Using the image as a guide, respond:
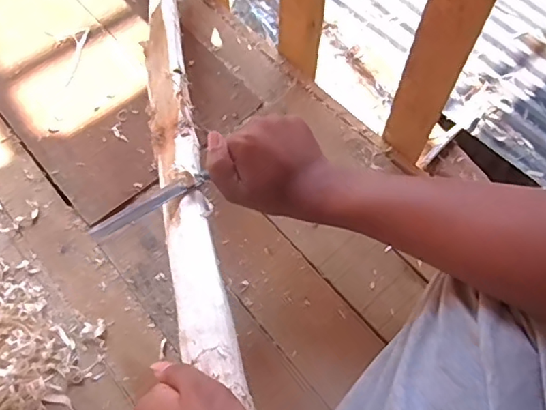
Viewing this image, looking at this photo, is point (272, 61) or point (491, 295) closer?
point (491, 295)

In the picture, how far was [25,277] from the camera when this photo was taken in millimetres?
582

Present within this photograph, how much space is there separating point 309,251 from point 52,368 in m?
0.304

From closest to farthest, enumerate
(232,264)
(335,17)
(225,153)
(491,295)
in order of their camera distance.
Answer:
(491,295) → (225,153) → (232,264) → (335,17)

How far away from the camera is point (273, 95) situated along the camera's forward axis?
0.702 m

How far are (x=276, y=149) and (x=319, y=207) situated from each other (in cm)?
6.1

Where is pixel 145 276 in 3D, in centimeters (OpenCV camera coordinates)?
(-14.6, 8.2, 59.2)

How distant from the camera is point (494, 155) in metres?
1.305

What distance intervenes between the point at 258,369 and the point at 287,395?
0.039 m

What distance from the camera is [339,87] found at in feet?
4.306

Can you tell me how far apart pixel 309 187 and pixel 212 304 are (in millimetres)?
132

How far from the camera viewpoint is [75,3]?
2.533 feet

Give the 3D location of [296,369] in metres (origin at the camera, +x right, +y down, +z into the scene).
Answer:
(0.023, 0.170, 0.552)

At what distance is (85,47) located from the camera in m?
0.734

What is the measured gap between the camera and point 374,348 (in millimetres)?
567

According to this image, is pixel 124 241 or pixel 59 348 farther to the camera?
pixel 124 241

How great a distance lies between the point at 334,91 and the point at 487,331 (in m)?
0.996

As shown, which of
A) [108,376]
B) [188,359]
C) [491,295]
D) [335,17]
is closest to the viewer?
[188,359]

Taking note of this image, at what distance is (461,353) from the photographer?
406 millimetres

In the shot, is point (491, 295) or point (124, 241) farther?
point (124, 241)

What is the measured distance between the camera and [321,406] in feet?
1.776

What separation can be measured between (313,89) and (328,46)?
2.119 ft

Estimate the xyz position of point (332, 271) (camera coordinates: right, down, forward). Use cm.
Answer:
(6.7, 7.5, 60.0)
